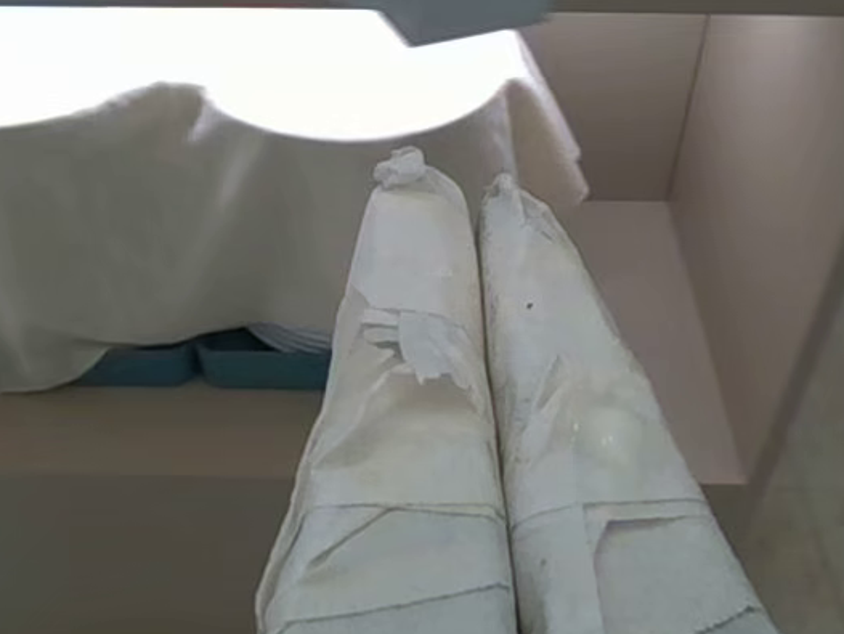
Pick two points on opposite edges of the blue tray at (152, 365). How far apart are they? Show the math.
Actual size ≈ 9.2 cm
Edges: (86, 372), (196, 362)
Size in the image = sqrt((196 - 86)^2 + (372 - 362)^2) = 110 px
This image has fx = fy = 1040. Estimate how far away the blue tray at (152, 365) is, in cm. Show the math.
Distance from the camera = focal length * actual size / size in the image = 1040 * 9.2 / 110 = 87.0 cm
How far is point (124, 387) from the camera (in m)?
0.877
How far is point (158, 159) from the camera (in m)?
0.753
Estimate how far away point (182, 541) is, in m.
0.881
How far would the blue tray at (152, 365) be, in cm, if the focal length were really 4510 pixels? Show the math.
Distance from the camera = focal length * actual size / size in the image = 4510 * 9.2 / 110 = 377.2 cm
